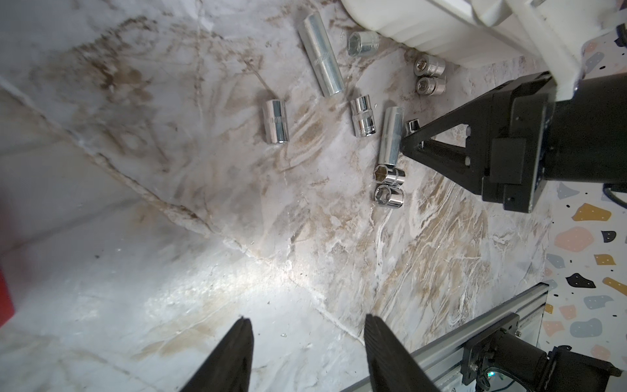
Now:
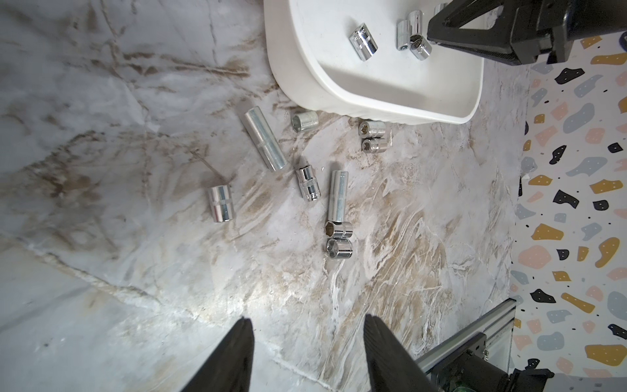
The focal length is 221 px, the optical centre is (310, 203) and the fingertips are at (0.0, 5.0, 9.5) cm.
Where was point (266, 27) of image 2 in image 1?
out of view
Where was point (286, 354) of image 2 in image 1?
[330, 305]
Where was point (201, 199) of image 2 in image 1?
[254, 118]
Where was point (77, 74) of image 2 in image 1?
out of view
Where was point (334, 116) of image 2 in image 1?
[391, 46]
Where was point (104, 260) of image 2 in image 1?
[155, 172]
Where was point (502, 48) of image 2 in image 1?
out of view
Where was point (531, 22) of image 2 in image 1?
out of view
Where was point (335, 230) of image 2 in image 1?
[387, 175]
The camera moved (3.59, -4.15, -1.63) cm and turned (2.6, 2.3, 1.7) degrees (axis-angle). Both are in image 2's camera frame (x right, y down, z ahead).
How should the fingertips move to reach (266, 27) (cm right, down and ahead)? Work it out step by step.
In image 1: out of view, so can't triangulate
Estimated depth ≈ 16.5 cm
Right of the camera ≈ -3.3 cm
Down from the camera ≈ -12.4 cm
From the fingertips = (right, down, depth) - fingertips = (-3.3, -12.4, 16.5) - (0.0, 5.0, 9.5) = (-3.3, -17.4, 7.0) cm
If I closed now, would that point be between the fingertips? no
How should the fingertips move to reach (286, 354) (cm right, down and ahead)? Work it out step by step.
In image 1: (330, 305)
Lens distortion: small
Corrected for the turn = (330, 305) rotated by (-2.6, -2.3, -1.7) degrees = (325, 317)
Parallax in x = 325 - 286 = 39 px
Pixels from centre = 325 - 310 = 15 px
Depth = (focal length * move right - pixels from centre * move ahead) / parallax = (221 * 3.59 - 15 * (-1.63)) / 39 = (793.39 - (-24.45)) / 39 = 817.84 / 39 = 21.0 cm
Right of the camera ≈ -2.2 cm
Down from the camera ≈ 13.5 cm
From the fingertips = (right, down, depth) - fingertips = (-2.2, 13.5, 21.0) - (0.0, 5.0, 9.5) = (-2.2, 8.5, 11.5) cm
If I closed now, would that point be between the fingertips? no
